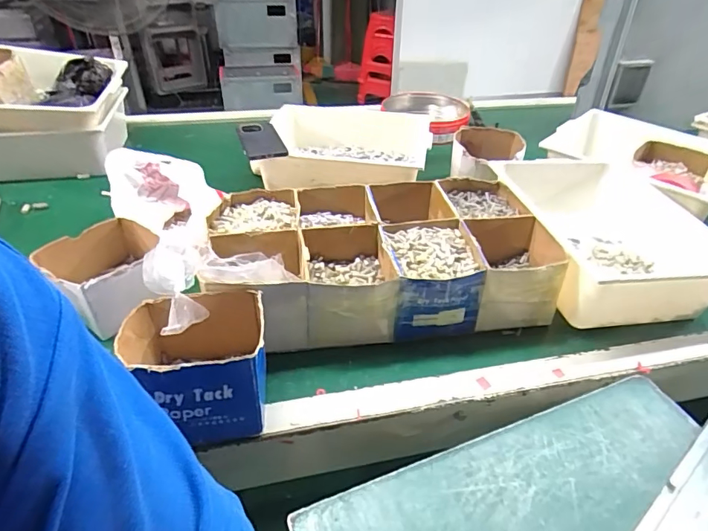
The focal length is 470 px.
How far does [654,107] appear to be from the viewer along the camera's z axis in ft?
4.549

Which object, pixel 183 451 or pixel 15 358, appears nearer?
pixel 15 358

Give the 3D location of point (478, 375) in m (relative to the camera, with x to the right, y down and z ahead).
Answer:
(0.169, 0.149, 0.633)

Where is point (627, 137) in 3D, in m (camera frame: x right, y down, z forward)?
(0.598, -0.279, 1.010)

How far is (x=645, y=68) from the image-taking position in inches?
47.72

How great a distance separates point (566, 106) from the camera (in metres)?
1.511

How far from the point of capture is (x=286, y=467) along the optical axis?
0.588 metres

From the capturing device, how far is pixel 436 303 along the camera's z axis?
0.645 m

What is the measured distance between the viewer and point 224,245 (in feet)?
2.290

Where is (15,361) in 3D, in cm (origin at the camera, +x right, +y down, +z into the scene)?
(-12.7, 3.6, 18.4)

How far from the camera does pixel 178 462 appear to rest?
0.246m

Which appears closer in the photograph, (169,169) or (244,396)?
(244,396)

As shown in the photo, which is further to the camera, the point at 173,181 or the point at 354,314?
the point at 173,181

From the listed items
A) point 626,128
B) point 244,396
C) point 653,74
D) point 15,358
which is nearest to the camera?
point 15,358

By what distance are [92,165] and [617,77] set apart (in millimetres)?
1309

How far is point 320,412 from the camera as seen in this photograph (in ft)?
1.909

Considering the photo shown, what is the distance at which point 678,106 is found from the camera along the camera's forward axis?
4.586 feet

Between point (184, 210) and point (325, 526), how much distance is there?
614mm

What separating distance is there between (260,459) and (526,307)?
0.417 metres

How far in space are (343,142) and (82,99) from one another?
0.563m

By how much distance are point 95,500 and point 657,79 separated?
1.622 meters

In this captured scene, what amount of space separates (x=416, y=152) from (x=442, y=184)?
0.867ft

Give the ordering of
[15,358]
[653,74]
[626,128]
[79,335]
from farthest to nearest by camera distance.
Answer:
[653,74] → [626,128] → [79,335] → [15,358]
